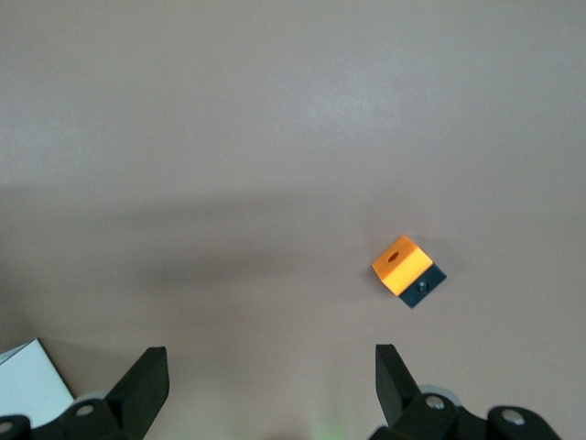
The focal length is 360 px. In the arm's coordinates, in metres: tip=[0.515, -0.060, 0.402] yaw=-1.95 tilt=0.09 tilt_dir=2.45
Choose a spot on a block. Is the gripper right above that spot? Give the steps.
Block: at (406, 269)
Going straight down, the gripper lands at: (292, 207)
Gap right in the picture ~ 0.163 m
Gap up in the picture ~ -0.080 m
Picture right, in the arm's axes = (cos(yaw), sin(yaw)) = (cos(-1.95), sin(-1.95)) = (-0.370, -0.929)
Picture up, in the arm's axes = (-sin(yaw), cos(yaw)) = (0.929, -0.370)
Move = gap right * picture right + gap up * picture up = 0.163 * (-0.370, -0.929) + (-0.080) * (0.929, -0.370) = (-0.135, -0.122) m
Target = tip + move = (0.515, -0.060) + (-0.135, -0.122) = (0.380, -0.182) m
Distance to move = sqrt((-0.135)**2 + (-0.122)**2) = 0.182 m
Lined up (within 0.02 m)? 0.182 >= 0.02, so no
